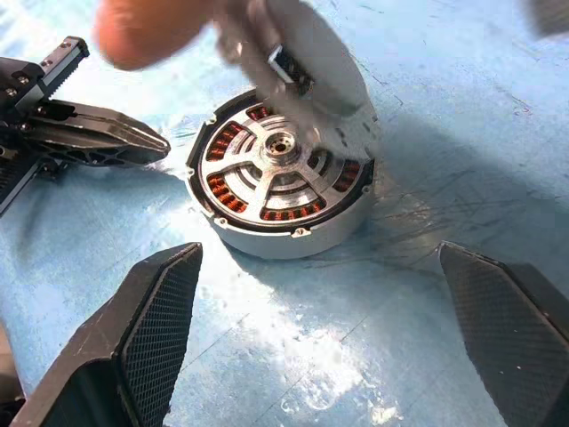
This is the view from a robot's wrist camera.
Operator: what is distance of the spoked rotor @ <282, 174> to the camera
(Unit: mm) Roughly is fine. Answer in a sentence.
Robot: The depth is 166 millimeters.
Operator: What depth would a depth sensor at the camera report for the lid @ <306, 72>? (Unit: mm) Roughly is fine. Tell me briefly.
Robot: Roughly 113 millimeters from the viewpoint.
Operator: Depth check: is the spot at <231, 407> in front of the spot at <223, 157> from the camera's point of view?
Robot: yes
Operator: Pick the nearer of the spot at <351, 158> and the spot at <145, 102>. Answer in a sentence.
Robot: It looks like the spot at <351, 158> is nearer.
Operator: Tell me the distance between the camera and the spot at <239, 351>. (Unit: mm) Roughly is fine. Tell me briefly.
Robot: Somewhere near 155 millimeters.
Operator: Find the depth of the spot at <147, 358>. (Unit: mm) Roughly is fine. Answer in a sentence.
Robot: Its depth is about 66 millimeters.
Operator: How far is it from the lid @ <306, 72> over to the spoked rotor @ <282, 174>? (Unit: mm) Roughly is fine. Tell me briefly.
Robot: approx 59 millimeters
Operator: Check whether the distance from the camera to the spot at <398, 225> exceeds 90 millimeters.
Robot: yes
